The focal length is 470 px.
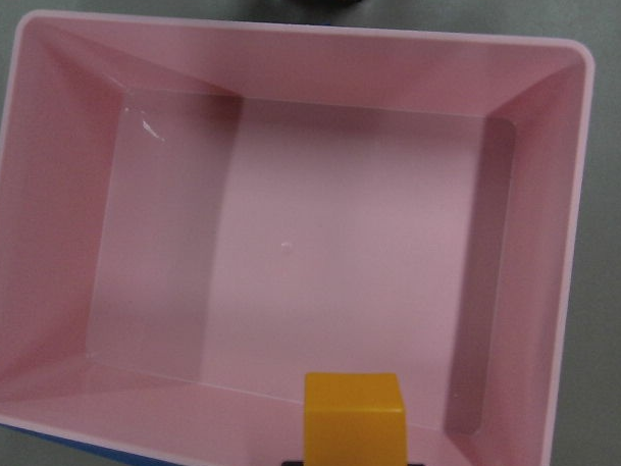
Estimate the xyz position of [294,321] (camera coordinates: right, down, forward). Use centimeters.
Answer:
(-1.2, 6.5, 34.5)

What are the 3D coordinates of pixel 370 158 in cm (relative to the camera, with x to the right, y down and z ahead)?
(4.4, -5.4, 34.2)

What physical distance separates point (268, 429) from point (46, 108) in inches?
9.95

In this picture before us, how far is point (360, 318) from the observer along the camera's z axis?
33.7cm

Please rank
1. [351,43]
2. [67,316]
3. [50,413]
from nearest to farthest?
[351,43] → [50,413] → [67,316]

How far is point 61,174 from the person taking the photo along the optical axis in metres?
0.329

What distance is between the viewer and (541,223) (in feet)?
0.848

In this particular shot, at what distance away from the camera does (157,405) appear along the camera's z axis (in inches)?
12.35

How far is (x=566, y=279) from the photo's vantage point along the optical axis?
0.223 metres

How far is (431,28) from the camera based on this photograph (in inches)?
13.44

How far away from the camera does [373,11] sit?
0.349 meters

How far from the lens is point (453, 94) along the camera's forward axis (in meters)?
0.302

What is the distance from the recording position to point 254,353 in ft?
1.144

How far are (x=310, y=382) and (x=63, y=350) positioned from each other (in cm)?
26.8

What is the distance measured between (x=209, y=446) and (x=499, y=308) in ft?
0.669

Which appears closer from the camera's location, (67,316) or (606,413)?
(606,413)

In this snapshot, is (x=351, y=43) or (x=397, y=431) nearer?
(x=397, y=431)

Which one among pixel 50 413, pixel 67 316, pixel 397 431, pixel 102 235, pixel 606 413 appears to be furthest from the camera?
pixel 102 235

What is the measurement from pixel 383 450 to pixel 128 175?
0.304 metres

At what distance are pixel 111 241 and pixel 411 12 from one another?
0.287 meters

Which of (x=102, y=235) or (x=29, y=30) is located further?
(x=102, y=235)

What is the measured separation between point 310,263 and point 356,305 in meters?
0.045

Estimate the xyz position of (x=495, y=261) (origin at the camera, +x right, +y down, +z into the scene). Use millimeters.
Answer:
(127, 20, 323)
